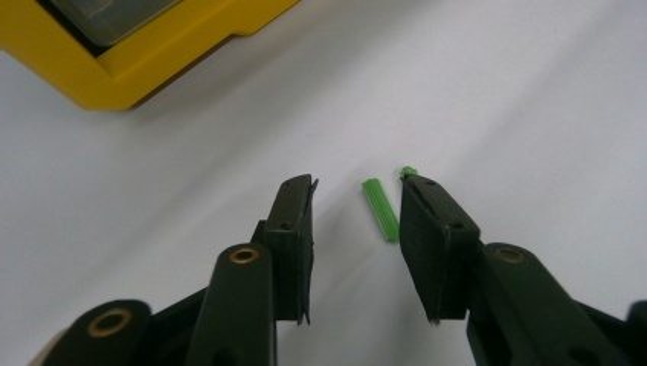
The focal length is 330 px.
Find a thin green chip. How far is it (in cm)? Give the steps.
Location: (371, 186)
Endpoints: (369, 181), (397, 242)
Span in pixels = √((397 - 369)² + (242 - 181)²) = 67 px
Actual span ≈ 2.5 cm
Distance = focal length · actual span / span in pixels = 330 · 2.5 / 67 = 12.3 cm
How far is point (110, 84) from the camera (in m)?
0.127
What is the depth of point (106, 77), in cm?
12.3
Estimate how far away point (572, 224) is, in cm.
12.2
